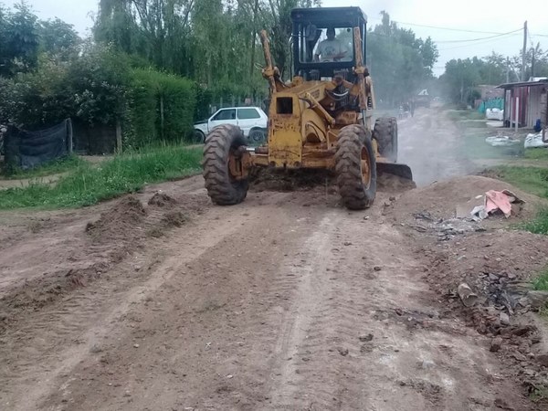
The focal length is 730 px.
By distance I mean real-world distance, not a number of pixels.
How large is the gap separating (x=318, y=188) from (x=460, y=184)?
8.88ft

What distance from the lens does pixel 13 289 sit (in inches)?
301

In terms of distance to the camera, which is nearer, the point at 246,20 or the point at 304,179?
the point at 304,179

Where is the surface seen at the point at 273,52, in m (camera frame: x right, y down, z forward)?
(-0.02, -6.27, 29.96)

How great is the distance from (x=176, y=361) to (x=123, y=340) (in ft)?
2.30

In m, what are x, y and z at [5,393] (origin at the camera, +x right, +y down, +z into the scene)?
(-1.89, 1.33, 5.21)

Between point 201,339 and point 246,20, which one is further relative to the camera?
point 246,20

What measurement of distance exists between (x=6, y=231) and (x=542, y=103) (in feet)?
100.0

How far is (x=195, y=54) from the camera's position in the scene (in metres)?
31.8

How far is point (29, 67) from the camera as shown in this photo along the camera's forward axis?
20433mm

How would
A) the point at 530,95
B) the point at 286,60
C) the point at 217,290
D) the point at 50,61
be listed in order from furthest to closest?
the point at 530,95 → the point at 286,60 → the point at 50,61 → the point at 217,290

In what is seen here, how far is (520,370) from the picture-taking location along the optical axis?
5570mm

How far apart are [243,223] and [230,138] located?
2290 millimetres

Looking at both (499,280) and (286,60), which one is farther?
(286,60)

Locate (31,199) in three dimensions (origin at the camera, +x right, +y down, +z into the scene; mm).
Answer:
(-4757, -117, 14453)

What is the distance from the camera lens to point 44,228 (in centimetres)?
1159

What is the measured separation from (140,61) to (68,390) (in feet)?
85.4

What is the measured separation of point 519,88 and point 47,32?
2632 cm

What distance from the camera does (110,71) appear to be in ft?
80.2

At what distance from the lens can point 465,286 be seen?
7.30m

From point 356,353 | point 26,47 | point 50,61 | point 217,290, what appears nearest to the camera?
point 356,353

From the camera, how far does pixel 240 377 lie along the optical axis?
5288mm

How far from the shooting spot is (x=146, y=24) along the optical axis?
32.1 meters
